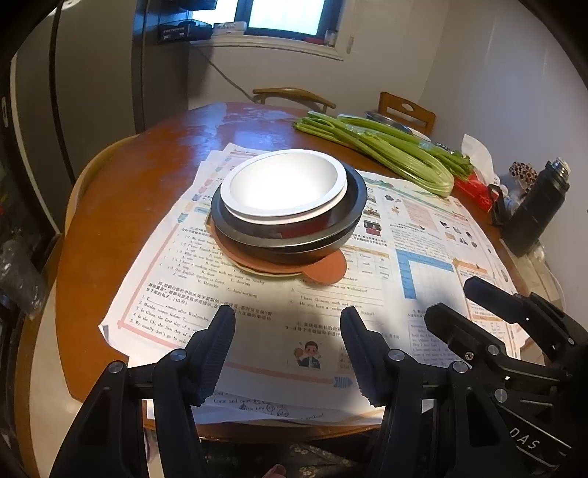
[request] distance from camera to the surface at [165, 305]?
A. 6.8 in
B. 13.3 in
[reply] A
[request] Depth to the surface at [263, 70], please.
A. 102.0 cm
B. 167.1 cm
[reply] A
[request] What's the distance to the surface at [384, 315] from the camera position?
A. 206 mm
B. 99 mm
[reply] A
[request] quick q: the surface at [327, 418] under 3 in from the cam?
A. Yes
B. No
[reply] B
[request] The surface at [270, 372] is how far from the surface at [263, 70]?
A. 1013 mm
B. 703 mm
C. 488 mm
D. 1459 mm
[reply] D
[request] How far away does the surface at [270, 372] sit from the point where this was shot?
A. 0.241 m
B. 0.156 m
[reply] B
